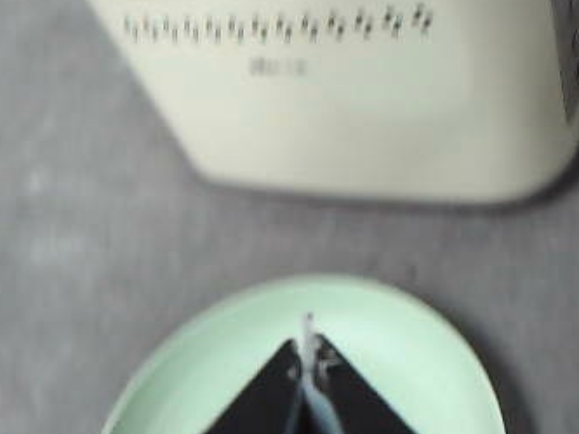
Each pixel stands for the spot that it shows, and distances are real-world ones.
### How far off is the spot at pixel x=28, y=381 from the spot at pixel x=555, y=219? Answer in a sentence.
Taking depth into account, the spot at pixel x=555, y=219 and the spot at pixel x=28, y=381 are 31.6 centimetres apart.

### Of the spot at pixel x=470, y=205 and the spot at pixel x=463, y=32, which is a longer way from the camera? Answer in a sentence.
In this photo, of the spot at pixel x=470, y=205 and the spot at pixel x=463, y=32, the more distant one is the spot at pixel x=470, y=205.

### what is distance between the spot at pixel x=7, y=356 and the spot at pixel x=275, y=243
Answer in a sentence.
The direct distance between the spot at pixel x=7, y=356 and the spot at pixel x=275, y=243 works out to 17.9 centimetres.

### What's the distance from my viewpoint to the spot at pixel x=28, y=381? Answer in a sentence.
From where the picture was taken, the spot at pixel x=28, y=381 is about 47.1 centimetres away.

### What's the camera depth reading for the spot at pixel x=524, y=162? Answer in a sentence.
The distance between the lens and the spot at pixel x=524, y=162 is 39.1 centimetres.

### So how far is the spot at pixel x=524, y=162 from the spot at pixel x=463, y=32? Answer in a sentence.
The 3D distance between the spot at pixel x=524, y=162 and the spot at pixel x=463, y=32 comes to 9.1 centimetres.

